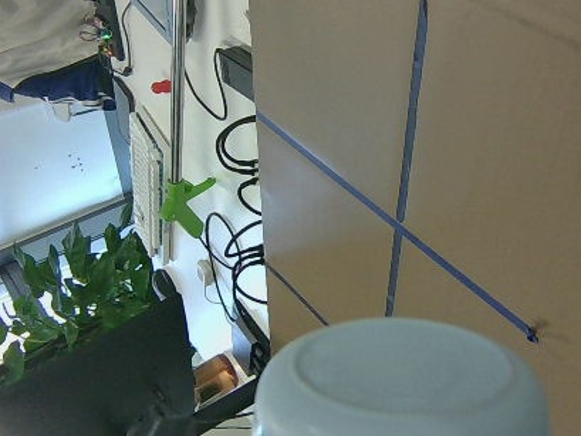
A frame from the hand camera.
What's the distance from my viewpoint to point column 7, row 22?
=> Point column 7, row 22 sits about 55.2 inches away.
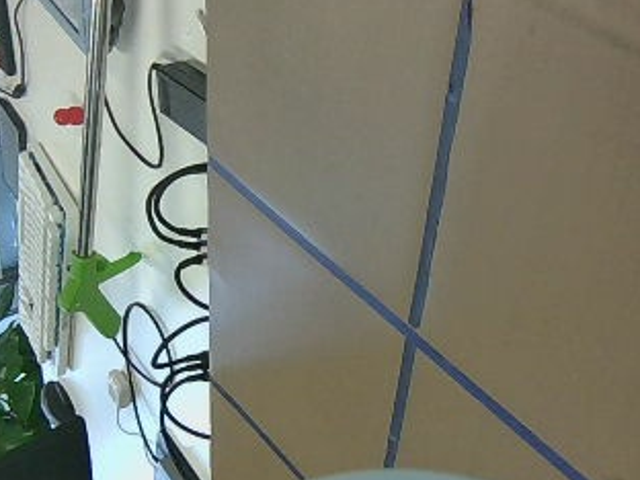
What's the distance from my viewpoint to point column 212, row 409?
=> Point column 212, row 409 sits about 35.8 inches away.
